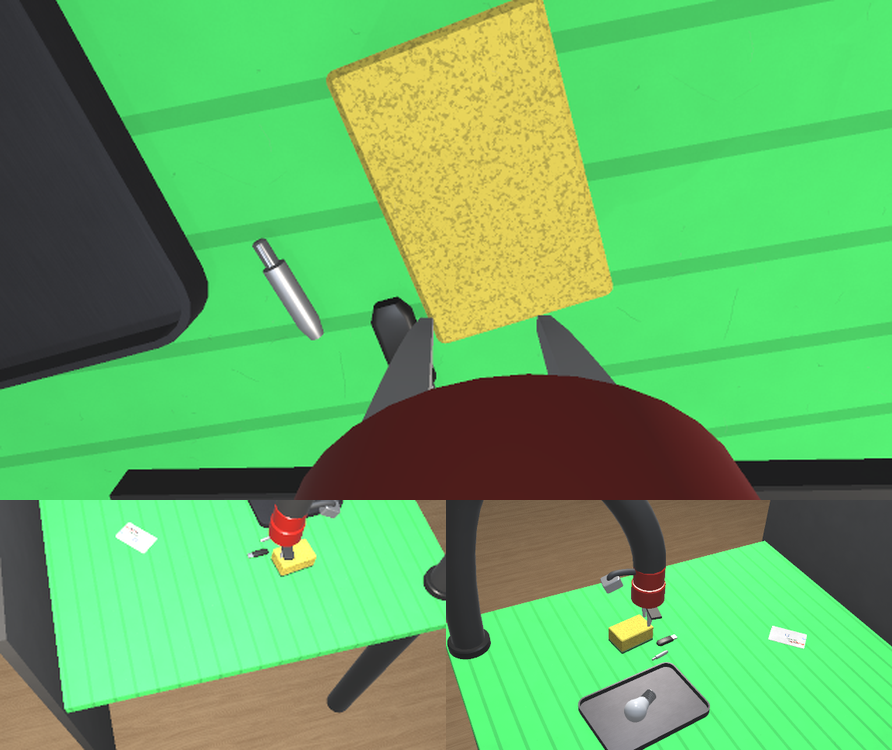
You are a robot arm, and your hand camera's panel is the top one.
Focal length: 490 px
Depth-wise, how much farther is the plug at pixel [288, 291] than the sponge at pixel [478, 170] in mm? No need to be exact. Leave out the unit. 51
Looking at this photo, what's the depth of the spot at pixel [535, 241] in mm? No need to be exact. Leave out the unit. 139
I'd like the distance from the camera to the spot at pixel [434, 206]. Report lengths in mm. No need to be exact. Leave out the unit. 135
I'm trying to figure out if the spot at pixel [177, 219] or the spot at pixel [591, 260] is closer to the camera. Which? spot at pixel [591, 260]
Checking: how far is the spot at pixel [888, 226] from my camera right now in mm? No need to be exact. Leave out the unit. 183
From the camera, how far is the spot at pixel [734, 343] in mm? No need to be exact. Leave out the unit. 203
